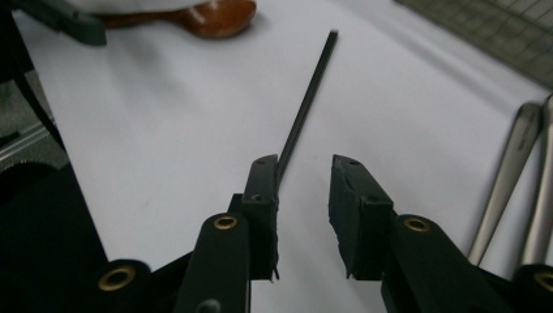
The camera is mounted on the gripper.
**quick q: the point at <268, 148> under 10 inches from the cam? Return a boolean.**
True

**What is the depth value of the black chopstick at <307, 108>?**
7.4 inches

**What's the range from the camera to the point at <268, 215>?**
2.8 inches

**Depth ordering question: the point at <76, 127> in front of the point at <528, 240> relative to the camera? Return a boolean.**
False

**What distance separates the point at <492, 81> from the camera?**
7.0 inches

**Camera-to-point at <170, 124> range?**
7.8 inches

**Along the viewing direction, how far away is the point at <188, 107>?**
8.0 inches

